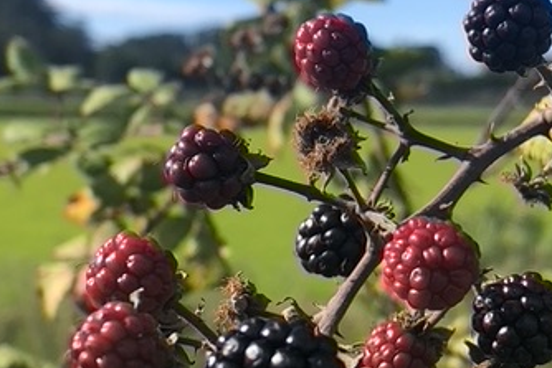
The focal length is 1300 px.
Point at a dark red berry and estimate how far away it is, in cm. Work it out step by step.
Pixel: (118, 352)
Edge pixels: (70, 352), (171, 352)
Span in pixels = 171 - 70 = 101 px
Real span: about 1.5 cm
Distance from the camera = focal length * real span / span in pixels = 1300 * 1.5 / 101 = 19.3 cm
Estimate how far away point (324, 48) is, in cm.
20.5
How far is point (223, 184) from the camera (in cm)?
20.0
